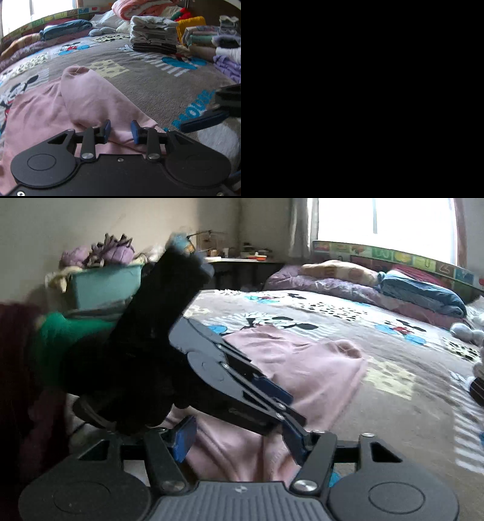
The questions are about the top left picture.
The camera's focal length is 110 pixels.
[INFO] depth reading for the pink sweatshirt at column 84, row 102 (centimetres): 17.6
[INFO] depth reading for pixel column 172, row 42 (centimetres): 41.3
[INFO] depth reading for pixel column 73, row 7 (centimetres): 117.2
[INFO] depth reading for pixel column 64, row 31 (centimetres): 90.7
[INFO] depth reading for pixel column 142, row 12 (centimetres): 71.7
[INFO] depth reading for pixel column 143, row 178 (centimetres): 4.1
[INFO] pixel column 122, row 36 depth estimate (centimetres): 73.0
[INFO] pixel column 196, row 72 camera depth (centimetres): 28.6
